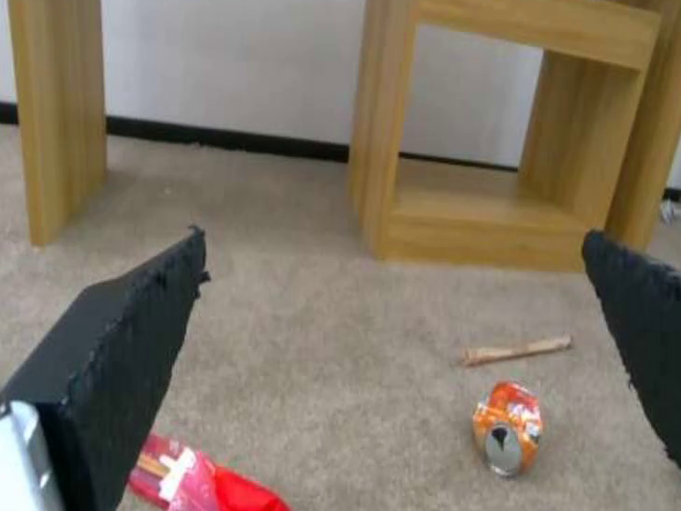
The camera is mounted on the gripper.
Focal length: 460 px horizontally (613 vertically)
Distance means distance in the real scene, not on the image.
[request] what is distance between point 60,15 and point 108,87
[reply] 54.2 cm
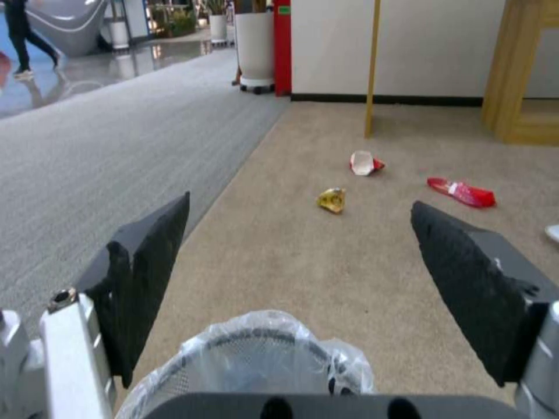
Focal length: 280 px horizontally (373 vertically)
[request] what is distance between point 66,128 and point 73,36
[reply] 411.0 cm
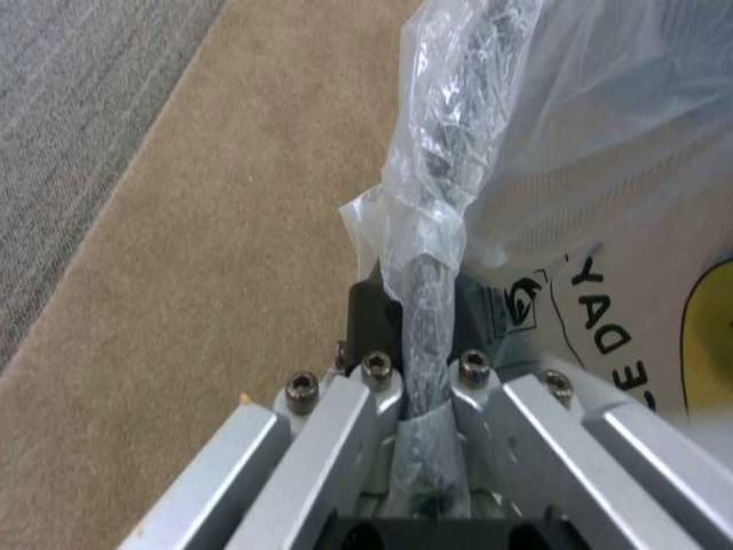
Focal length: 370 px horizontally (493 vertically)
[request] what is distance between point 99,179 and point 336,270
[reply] 31.7 cm
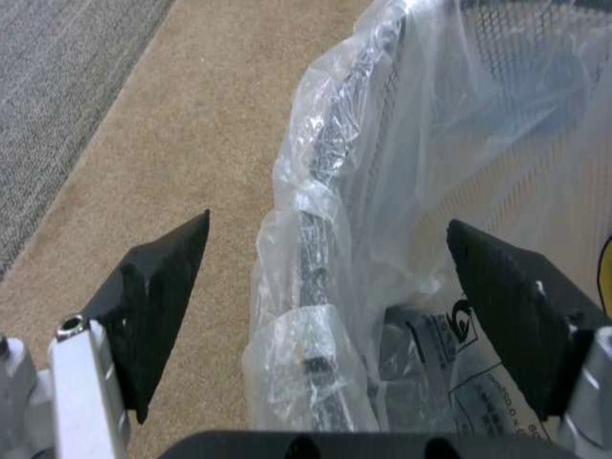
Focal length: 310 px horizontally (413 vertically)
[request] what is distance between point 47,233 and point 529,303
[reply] 46.3 cm
